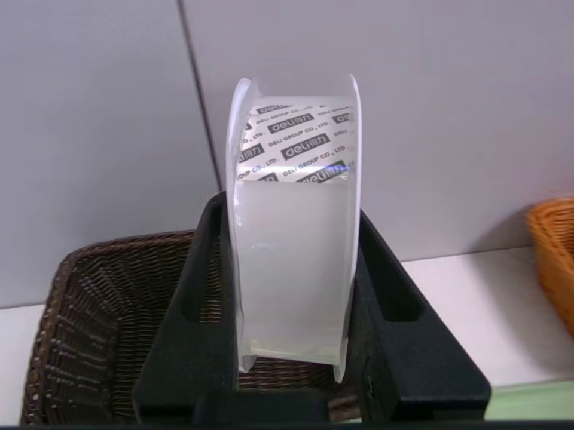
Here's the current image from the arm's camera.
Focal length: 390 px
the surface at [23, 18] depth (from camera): 24.5 centimeters
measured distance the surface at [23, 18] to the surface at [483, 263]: 53.3 centimeters
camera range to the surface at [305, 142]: 13.8 centimeters
